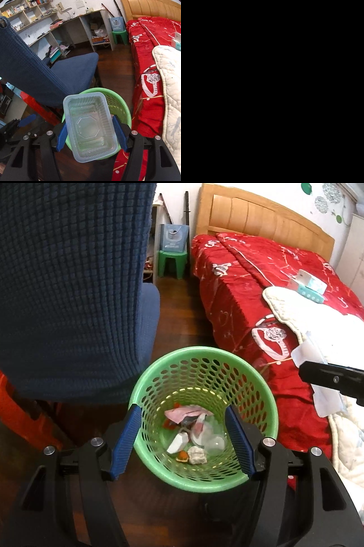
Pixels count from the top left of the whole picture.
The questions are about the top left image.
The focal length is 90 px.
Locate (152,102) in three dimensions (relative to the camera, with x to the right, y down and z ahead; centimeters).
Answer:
(20.5, 3.7, 22.8)

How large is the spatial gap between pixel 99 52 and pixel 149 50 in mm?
1178

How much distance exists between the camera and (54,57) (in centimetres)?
158.8

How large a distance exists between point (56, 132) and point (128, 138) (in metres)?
0.073

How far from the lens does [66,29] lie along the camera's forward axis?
1.659 metres

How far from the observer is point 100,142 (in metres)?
0.116

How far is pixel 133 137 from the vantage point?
0.208ft

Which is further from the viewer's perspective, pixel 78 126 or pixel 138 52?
pixel 138 52

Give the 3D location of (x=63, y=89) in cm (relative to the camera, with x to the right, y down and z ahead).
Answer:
(-10.3, -0.6, 31.6)

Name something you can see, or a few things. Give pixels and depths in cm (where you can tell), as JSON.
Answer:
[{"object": "clear plastic food container", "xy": [90, 125]}, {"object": "blue fabric chair", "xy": [38, 65], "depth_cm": 19.9}]

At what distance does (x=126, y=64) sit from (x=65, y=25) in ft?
5.609

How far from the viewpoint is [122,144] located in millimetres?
66

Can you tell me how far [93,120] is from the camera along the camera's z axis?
0.137m

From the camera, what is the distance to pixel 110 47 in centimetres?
144.1

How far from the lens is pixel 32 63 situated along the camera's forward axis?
18.2 centimetres

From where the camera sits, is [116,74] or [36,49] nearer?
[116,74]

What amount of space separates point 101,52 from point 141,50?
3.572ft

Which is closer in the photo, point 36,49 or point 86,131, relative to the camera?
point 86,131
